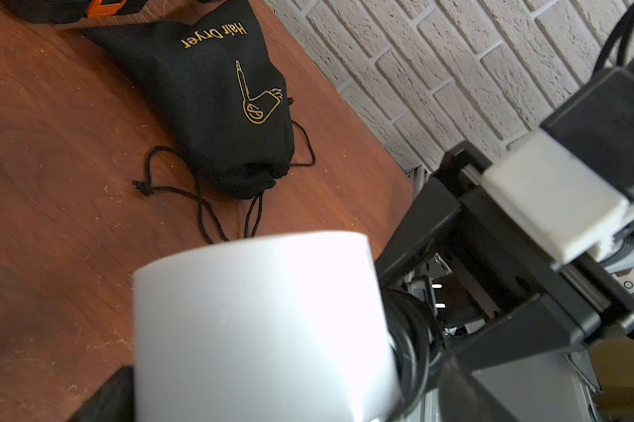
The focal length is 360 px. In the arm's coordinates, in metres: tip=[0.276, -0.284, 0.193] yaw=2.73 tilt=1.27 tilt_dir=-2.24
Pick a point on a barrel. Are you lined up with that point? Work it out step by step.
Barrel: at (253, 341)
Where the gripper would land if lowered straight down: (293, 375)
Error right in the image: about -0.026 m
Error up in the image: about -0.003 m
Image right, in the arm's axes = (cos(yaw), sin(yaw)) = (cos(2.73), sin(2.73)) = (-0.916, 0.400)
Image up, in the arm's axes = (-sin(yaw), cos(yaw)) = (-0.400, -0.916)
Move = error right * image right + error up * image up = -0.026 * (-0.916, 0.400) + (-0.003) * (-0.400, -0.916) = (0.025, -0.008) m
Target = tip + move = (0.276, -0.284) + (0.025, -0.008) = (0.301, -0.292) m
Distance to move = sqrt(0.025^2 + (-0.008)^2) = 0.026 m
Lined up (within 0.02 m)? 0.026 >= 0.02, so no
